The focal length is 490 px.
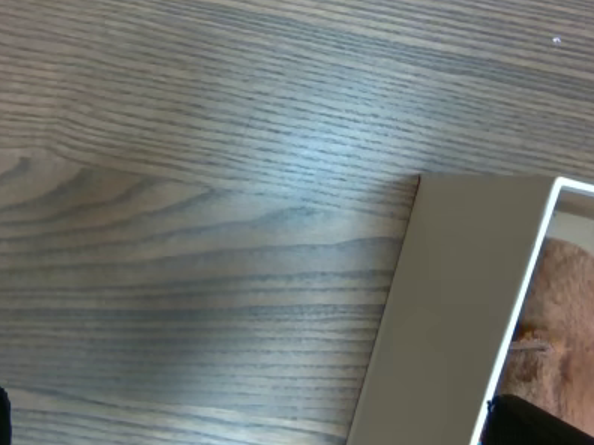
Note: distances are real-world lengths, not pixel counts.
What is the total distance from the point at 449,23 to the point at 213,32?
4.77 inches

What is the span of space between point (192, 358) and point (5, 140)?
0.15 meters

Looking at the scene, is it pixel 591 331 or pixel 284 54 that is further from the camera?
pixel 284 54

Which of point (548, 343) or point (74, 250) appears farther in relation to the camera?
point (74, 250)

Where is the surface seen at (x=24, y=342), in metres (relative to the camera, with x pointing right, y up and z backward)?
(-0.143, -0.063, -0.240)

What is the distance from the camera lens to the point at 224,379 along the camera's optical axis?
0.26 metres

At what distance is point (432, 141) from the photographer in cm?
26.7

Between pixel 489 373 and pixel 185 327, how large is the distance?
15.0cm

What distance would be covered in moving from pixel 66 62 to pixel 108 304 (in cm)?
12.4

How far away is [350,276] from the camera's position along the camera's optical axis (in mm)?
267

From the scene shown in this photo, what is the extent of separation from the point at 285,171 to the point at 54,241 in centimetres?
12.4

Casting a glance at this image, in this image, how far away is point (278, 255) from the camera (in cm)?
25.9

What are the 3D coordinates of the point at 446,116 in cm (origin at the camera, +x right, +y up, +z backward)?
(7.8, 5.6, -26.7)

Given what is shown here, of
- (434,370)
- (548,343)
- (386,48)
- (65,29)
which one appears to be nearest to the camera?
(548,343)

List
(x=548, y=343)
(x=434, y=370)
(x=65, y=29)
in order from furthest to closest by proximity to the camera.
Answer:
(x=65, y=29)
(x=434, y=370)
(x=548, y=343)

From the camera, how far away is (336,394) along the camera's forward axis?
0.897 ft

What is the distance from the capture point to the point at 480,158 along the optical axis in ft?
0.89

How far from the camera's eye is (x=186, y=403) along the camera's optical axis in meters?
0.26

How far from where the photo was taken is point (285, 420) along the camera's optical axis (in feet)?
0.89

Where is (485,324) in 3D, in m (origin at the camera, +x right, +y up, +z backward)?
(0.068, -0.037, -0.183)

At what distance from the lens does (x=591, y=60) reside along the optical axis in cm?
27.7

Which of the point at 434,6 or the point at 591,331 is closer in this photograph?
the point at 591,331

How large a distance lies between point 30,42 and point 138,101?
0.06 m
